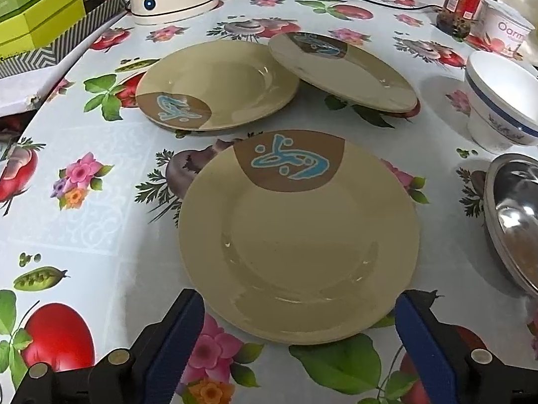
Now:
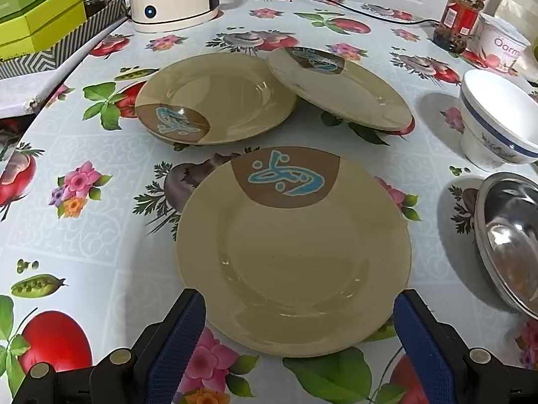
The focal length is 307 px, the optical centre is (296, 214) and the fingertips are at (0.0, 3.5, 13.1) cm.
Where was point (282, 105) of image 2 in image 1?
[285, 88]
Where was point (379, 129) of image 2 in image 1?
[385, 111]
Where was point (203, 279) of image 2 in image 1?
[206, 266]
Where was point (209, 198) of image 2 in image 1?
[211, 184]
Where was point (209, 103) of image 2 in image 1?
[210, 90]
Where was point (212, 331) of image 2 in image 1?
[216, 319]
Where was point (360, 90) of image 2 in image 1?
[364, 73]
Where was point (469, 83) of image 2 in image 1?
[475, 66]
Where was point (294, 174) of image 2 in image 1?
[298, 158]
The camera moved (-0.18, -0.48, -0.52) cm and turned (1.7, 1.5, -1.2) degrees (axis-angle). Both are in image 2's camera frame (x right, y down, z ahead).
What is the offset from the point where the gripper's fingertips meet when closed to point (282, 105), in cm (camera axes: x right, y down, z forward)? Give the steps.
Same point in image 1: (285, 88)
Lens distortion: small
Without the rotation = (285, 88) rotated by (-1.7, -1.5, 1.2) degrees = (280, 98)
Parallax in y = 98 − 105 = -7 px, too small to triangulate
Depth ≈ 25.4 cm
Right of the camera ≈ -1.3 cm
Down from the camera ≈ -9.4 cm
Offset = (right, down, depth) − fingertips = (-1.3, -9.4, 25.4) − (0.0, 3.5, 13.1) = (-1.3, -12.9, 12.3) cm
Would the fingertips close on that exact spot? no
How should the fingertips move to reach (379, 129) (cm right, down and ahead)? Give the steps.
Same point in image 1: (385, 111)
Lens distortion: small
Without the rotation = (385, 111) rotated by (-1.7, -1.5, 1.2) degrees = (378, 124)
Parallax in y = 124 − 129 = -5 px, too small to triangulate
Depth ≈ 25.1 cm
Right of the camera ≈ 7.2 cm
Down from the camera ≈ -7.3 cm
Offset = (right, down, depth) − fingertips = (7.2, -7.3, 25.1) − (0.0, 3.5, 13.1) = (7.2, -10.8, 12.0) cm
Would the fingertips close on that exact spot? no
